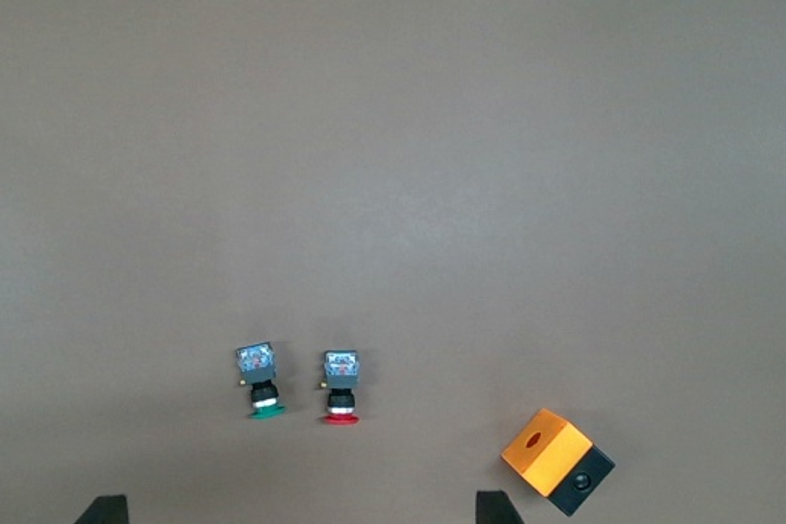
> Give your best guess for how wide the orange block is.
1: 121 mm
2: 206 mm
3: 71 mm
3
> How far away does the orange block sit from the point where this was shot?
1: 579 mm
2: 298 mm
1
